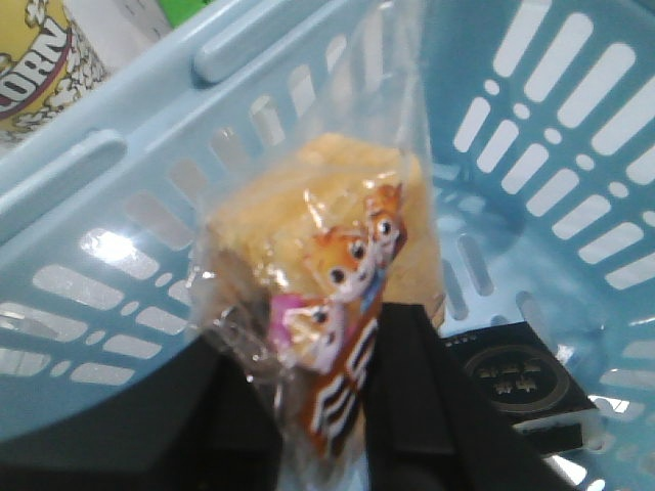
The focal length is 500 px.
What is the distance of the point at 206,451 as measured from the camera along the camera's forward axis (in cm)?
7.9

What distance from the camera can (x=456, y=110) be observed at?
28.0 cm

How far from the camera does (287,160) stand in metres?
0.124

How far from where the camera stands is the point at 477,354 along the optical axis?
0.867 feet

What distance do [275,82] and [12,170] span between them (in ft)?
0.292

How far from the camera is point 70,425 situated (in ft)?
0.233

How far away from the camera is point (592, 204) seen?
0.829 ft

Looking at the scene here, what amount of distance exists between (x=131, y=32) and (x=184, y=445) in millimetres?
381

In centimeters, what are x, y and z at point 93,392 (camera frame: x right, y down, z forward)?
(-12.0, 8.7, 25.8)

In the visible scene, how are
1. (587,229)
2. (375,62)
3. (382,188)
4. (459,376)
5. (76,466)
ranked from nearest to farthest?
(76,466) → (459,376) → (382,188) → (375,62) → (587,229)

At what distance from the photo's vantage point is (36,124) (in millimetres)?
307

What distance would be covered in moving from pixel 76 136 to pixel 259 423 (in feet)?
0.357

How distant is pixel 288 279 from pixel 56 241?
0.111 metres

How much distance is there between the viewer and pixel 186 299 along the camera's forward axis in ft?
0.863

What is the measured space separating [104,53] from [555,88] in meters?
0.318

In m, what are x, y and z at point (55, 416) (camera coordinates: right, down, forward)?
(-0.124, 0.089, 0.231)

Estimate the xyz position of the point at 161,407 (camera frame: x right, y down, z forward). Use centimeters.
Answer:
(-2.5, 2.8, 7.5)

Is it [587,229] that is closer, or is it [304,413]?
[304,413]

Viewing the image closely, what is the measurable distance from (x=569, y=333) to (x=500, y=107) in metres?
0.137

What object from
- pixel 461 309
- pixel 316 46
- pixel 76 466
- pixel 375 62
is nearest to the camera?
pixel 76 466

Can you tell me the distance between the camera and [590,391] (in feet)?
0.862

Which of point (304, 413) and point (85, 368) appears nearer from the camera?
point (304, 413)

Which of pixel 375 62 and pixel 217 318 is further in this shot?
pixel 375 62
